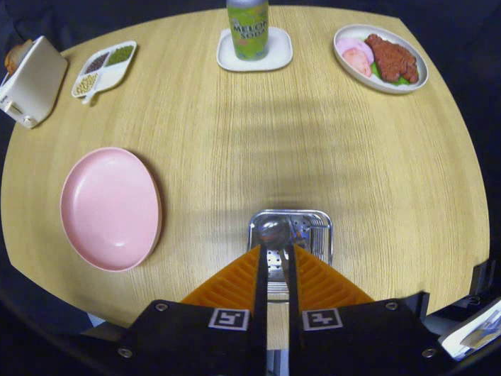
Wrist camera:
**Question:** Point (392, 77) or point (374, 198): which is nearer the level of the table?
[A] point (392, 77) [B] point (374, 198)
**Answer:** [B] point (374, 198)

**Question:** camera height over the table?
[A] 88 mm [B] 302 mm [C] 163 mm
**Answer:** [B] 302 mm

